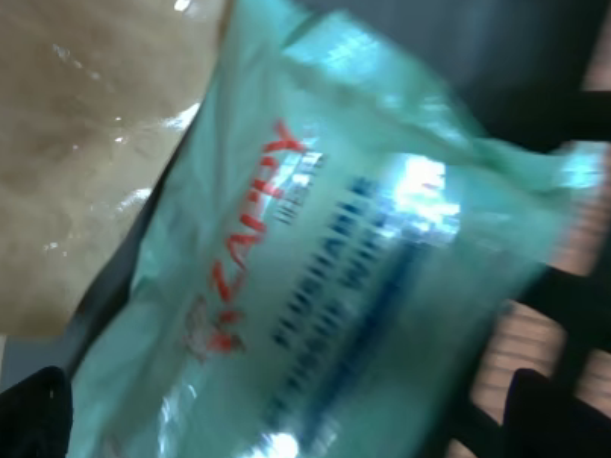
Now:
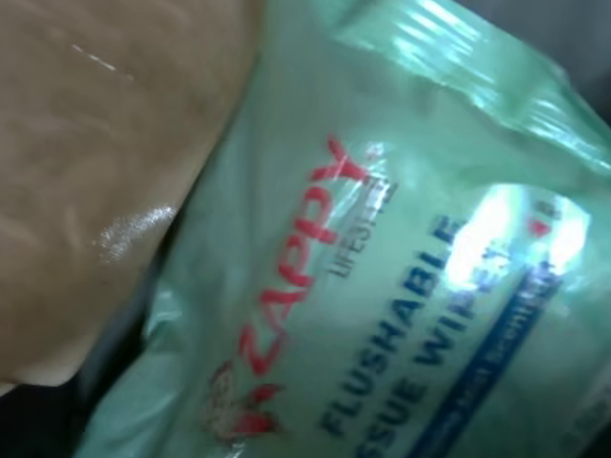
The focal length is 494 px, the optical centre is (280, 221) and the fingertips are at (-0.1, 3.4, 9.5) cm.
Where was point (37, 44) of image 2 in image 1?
[44, 60]
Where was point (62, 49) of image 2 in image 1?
[66, 64]
